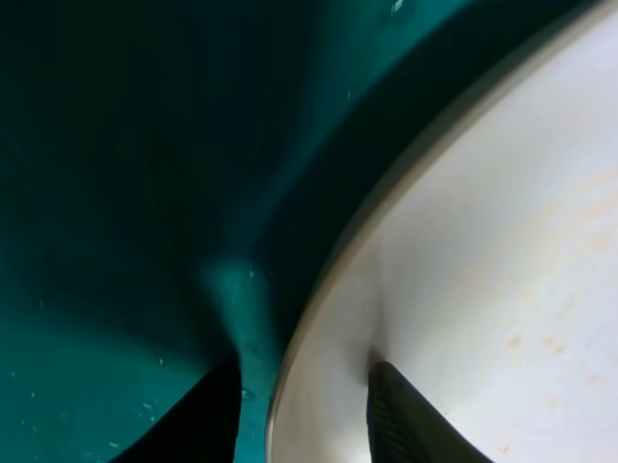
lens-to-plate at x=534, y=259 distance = 9 centimetres.
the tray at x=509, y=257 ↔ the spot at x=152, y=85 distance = 7 centimetres.
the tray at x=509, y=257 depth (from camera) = 8 centimetres.
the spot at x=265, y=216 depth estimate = 7 centimetres.
